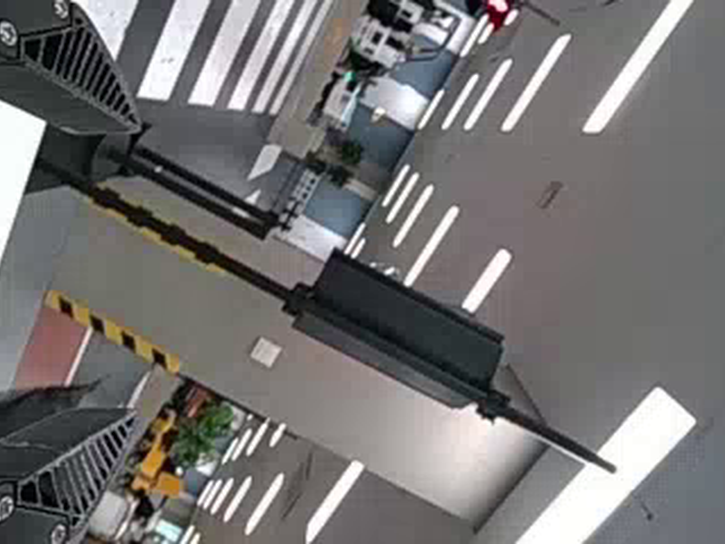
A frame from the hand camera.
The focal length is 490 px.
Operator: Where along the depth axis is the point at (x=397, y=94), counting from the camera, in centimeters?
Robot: Approximately 1202.8 centimeters.
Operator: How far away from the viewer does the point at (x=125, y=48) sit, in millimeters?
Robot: Approximately 2001 millimeters.
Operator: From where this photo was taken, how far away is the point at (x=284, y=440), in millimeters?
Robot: Approximately 7473 millimeters.
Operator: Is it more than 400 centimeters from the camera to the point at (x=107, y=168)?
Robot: No.
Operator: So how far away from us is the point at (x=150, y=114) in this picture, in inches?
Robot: Approximately 100.6 inches.
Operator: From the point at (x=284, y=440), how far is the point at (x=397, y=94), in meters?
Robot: Approximately 8.550 meters.
